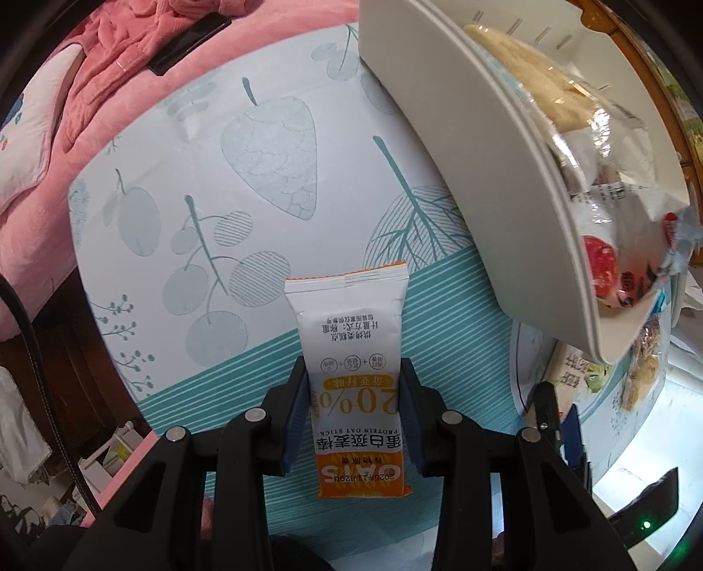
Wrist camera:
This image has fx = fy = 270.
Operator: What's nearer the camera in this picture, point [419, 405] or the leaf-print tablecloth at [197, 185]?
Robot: point [419, 405]
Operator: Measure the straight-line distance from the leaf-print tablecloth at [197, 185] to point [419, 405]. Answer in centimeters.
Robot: 14.3 cm
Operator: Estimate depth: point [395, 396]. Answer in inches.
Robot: 4.2 in
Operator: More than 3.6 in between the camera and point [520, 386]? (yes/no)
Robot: yes
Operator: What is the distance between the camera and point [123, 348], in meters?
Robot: 0.118 m
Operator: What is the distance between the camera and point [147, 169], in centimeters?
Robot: 11.1 cm
